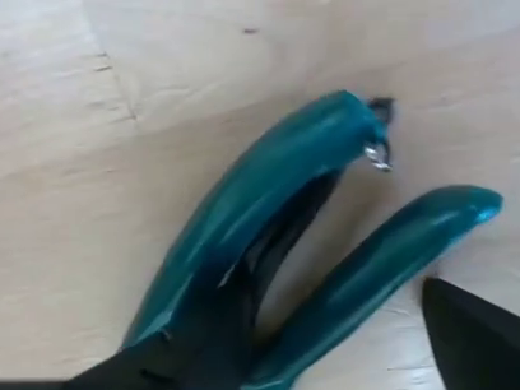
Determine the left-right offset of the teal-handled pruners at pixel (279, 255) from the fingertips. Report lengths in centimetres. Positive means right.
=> -1.6
